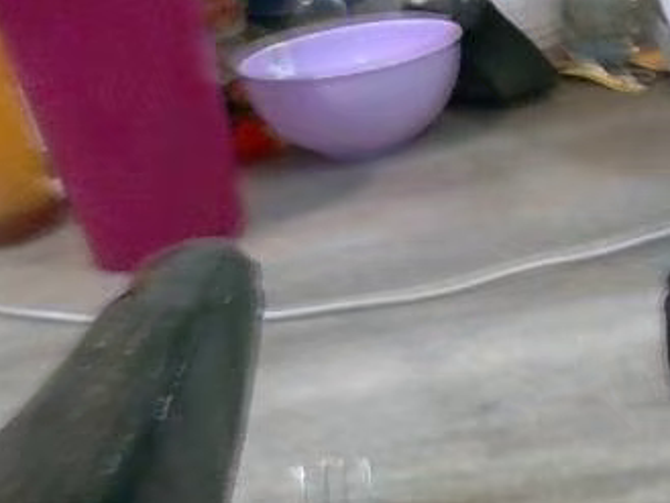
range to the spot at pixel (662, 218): 36.0 cm.
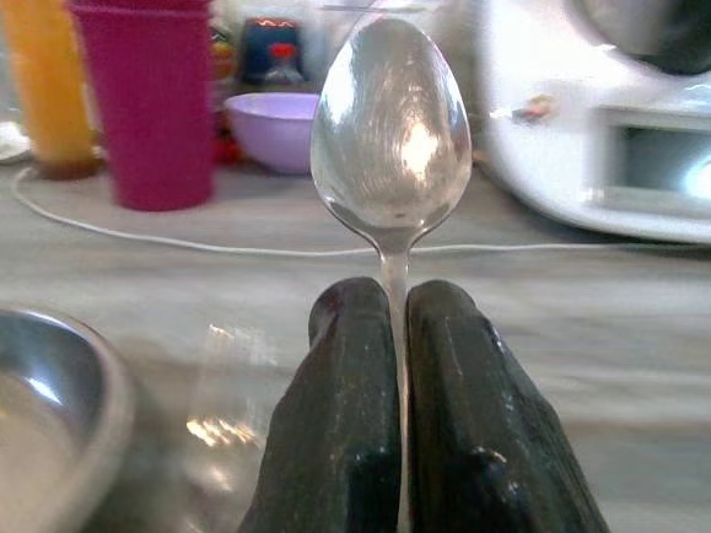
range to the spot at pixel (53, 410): 17.8 cm.
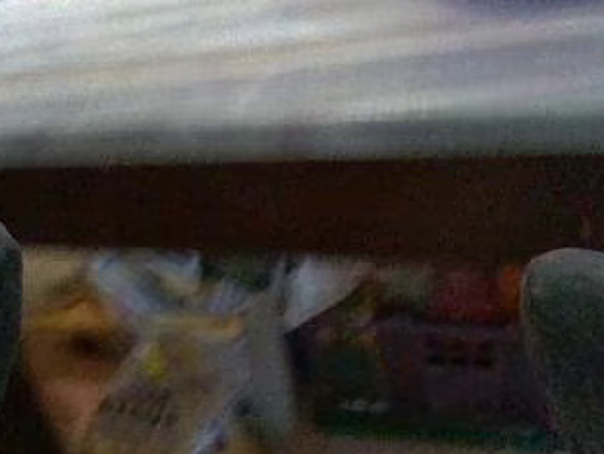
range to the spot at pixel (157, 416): 88.6 cm.
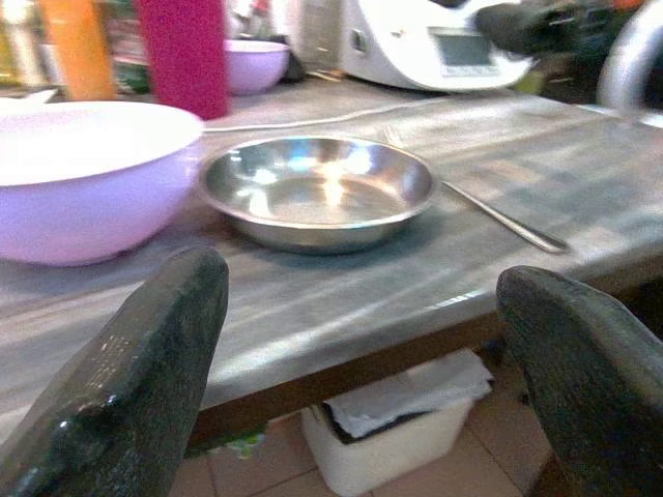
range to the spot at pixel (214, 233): 26.4 cm.
